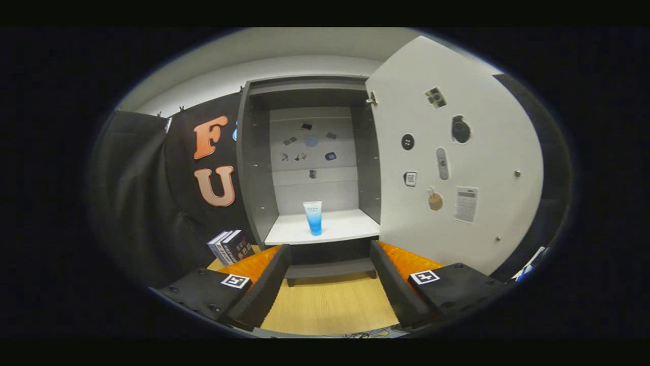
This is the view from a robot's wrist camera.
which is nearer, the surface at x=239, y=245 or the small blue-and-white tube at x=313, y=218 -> small blue-and-white tube at x=313, y=218
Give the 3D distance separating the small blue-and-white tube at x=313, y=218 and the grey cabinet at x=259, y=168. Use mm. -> 266
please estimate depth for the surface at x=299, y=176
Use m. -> 0.742
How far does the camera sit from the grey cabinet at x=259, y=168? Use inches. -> 20.7
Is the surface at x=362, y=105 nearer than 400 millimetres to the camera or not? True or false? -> false
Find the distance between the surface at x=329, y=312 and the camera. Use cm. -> 44.5
